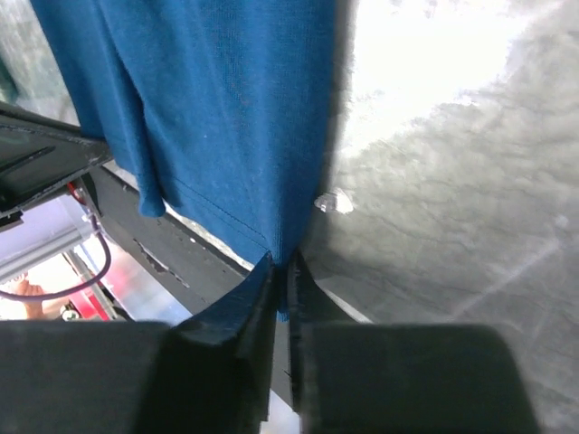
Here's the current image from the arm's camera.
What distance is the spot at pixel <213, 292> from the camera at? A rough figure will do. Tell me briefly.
The camera sees the spot at pixel <213, 292> at a depth of 25 centimetres.

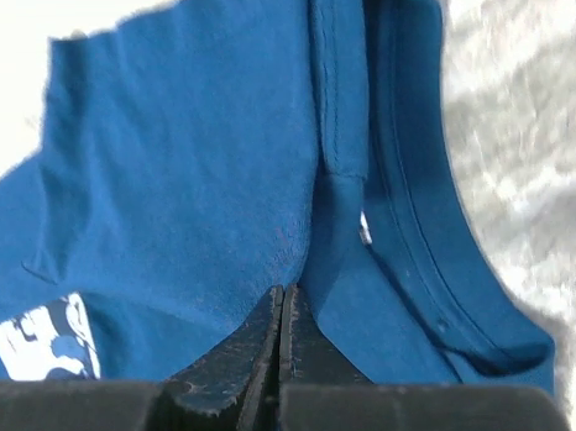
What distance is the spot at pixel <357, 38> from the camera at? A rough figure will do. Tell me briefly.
The camera sees the spot at pixel <357, 38> at a depth of 18 centimetres.

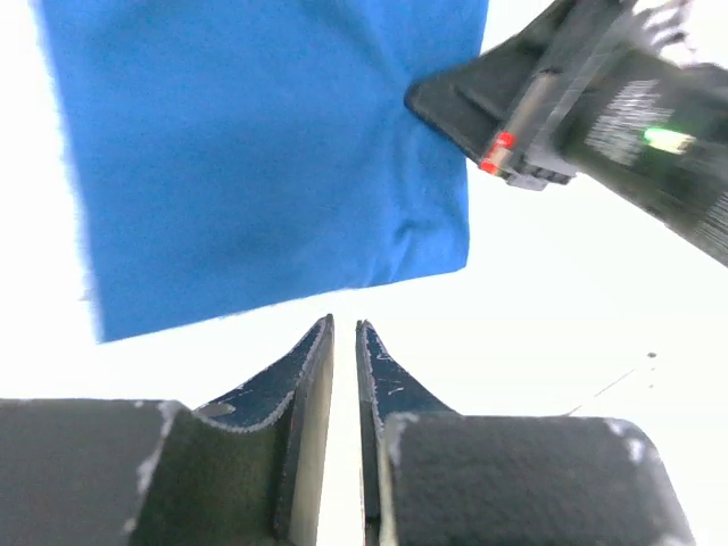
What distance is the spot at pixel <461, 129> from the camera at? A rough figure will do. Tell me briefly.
The camera sees the spot at pixel <461, 129> at a depth of 24 centimetres.

